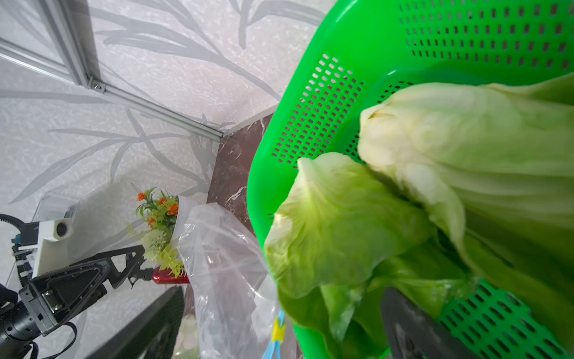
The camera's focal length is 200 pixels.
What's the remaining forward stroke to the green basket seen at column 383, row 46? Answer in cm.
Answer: 19.6 cm.
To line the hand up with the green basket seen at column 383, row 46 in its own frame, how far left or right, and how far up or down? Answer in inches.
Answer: Right 4.3 in, up 4.4 in.
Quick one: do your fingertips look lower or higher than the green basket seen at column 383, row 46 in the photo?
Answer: Lower.
